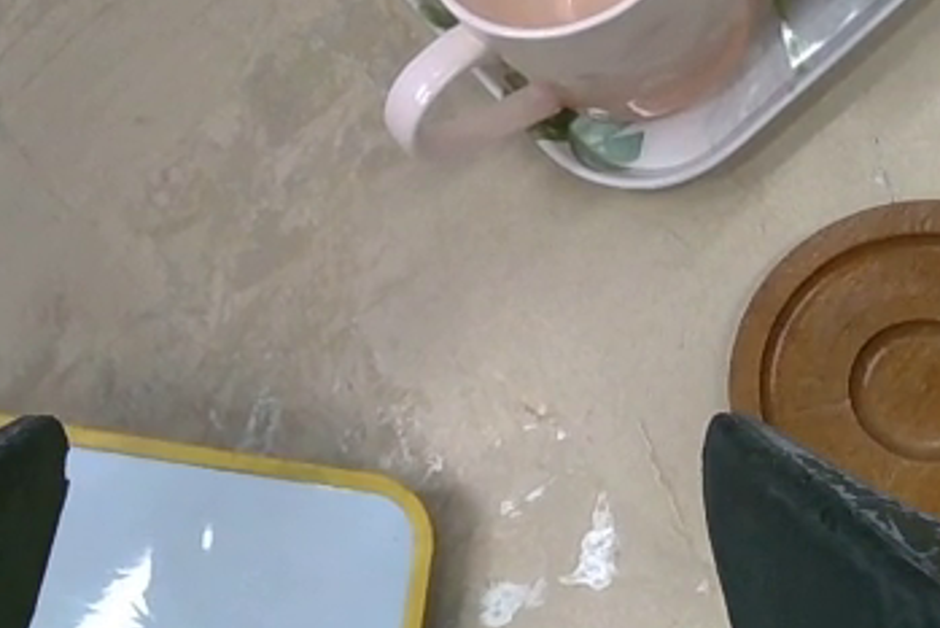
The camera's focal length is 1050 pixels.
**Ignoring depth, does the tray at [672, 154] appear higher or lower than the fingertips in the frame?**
Higher.

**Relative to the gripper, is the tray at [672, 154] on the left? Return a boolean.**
False

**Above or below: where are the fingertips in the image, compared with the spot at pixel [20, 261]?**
Below.

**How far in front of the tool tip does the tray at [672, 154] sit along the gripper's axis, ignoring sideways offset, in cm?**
18.0 centimeters.

